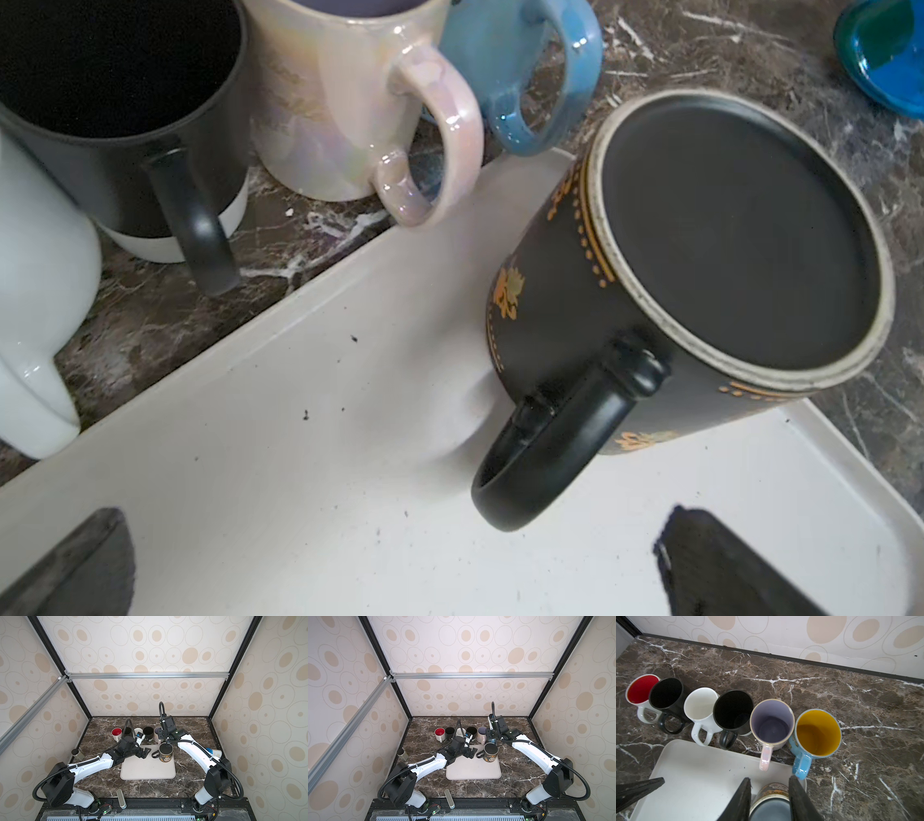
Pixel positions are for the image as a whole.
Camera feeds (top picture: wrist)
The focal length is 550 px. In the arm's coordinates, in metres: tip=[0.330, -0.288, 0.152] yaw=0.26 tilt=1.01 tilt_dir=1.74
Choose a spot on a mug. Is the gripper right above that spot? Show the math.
Mug: at (726, 250)
Spot straight below the gripper: (342, 569)
Error right in the picture ≈ 0.109 m
Error up in the picture ≈ 0.078 m
Picture right, in the arm's axes = (cos(yaw), sin(yaw)) = (cos(0.26), sin(0.26)) = (0.966, 0.257)
Picture up, in the arm's axes = (-sin(yaw), cos(yaw)) = (-0.257, 0.966)
Move = error right * picture right + error up * picture up = 0.109 * (0.966, 0.257) + 0.078 * (-0.257, 0.966) = (0.085, 0.103) m
Target = tip + move = (0.330, -0.288) + (0.085, 0.103) = (0.415, -0.185) m
Length of the move = sqrt(0.085^2 + 0.103^2) = 0.134 m
Lined up (within 0.02 m)? 0.134 >= 0.02, so no
